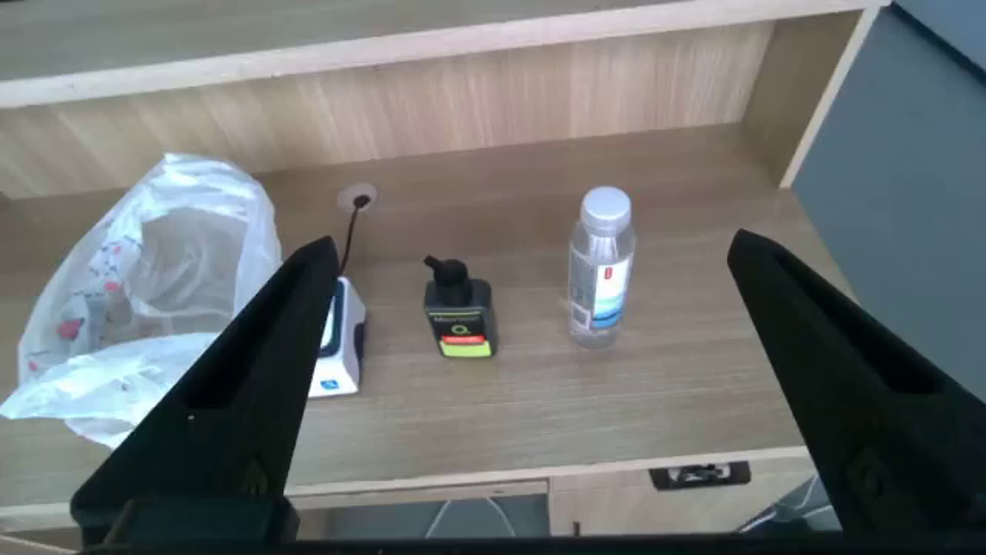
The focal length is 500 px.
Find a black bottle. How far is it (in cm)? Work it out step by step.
Pixel: (456, 295)
Edge pixels: (424, 306), (492, 306)
Size in pixels = 492 − 424 = 68 px
Actual size ≈ 6.4 cm
Distance = focal length × actual size ÷ size in pixels = 500 × 6.4 ÷ 68 = 47.1 cm
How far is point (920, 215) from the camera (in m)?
1.466
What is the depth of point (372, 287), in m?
0.624
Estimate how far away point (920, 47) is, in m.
1.879
